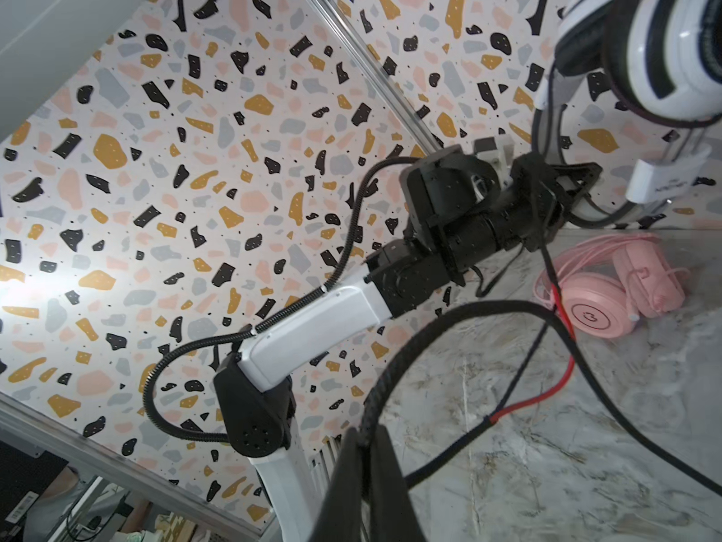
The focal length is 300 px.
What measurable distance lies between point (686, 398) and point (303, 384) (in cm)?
71.4

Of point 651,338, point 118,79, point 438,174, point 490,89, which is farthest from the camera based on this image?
point 118,79

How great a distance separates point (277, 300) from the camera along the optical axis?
0.768 m

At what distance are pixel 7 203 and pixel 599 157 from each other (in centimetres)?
111.3

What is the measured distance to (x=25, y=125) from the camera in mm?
606

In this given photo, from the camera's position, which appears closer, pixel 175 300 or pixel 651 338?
pixel 651 338

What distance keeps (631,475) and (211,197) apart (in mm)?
844

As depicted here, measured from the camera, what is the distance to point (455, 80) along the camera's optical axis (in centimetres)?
61.3

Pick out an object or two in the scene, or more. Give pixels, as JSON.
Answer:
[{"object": "black cord", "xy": [502, 305]}]

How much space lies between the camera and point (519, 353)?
1.865 ft

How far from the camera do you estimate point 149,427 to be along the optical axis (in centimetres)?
70.8

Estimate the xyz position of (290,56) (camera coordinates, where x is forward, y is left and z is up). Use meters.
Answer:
(0.708, 0.164, 0.468)

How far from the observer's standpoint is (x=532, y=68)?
49.3 centimetres

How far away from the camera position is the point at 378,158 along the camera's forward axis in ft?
2.609

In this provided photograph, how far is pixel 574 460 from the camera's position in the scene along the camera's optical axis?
0.403 meters

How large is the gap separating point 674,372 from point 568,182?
0.930 ft

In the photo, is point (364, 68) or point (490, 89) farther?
point (364, 68)

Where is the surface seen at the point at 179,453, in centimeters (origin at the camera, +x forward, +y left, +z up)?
(73.1, 42.9, -40.3)
